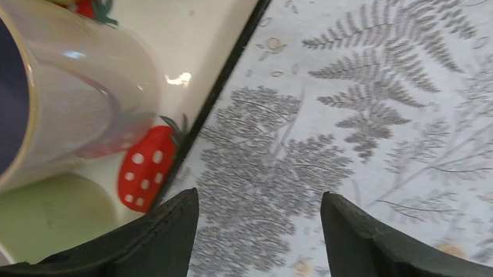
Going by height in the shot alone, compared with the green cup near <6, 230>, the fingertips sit higher.
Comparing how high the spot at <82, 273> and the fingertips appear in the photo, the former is lower.
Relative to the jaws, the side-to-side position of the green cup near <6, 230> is 4.4 inches left.
